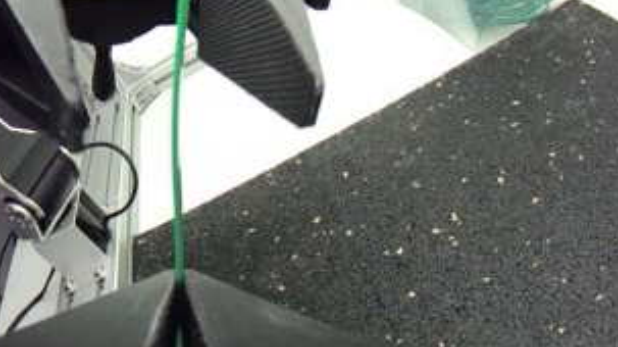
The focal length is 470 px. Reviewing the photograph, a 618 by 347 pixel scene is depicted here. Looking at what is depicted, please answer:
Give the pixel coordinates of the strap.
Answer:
(176, 203)

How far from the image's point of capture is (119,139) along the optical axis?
616mm

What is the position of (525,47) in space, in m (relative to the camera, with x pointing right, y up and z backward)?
(0.238, 0.126, -0.446)

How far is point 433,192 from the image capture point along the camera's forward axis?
0.373 metres

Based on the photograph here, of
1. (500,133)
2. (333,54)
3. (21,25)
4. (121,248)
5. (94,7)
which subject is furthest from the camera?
(333,54)

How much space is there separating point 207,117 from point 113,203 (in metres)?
0.183

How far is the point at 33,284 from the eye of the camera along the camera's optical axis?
0.501 meters

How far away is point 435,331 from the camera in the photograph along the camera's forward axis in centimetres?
29.2

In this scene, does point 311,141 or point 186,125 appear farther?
point 186,125

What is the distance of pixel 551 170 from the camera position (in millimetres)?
338

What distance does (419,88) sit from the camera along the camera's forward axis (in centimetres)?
47.0

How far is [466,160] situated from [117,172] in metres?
0.413

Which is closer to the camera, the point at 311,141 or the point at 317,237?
the point at 317,237

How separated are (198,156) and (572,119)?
422 mm

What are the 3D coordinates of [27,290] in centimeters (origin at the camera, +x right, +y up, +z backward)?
(-35.0, -15.6, -49.9)

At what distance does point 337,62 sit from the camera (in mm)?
588

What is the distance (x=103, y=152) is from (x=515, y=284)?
53.7cm

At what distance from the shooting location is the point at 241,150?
1.752ft
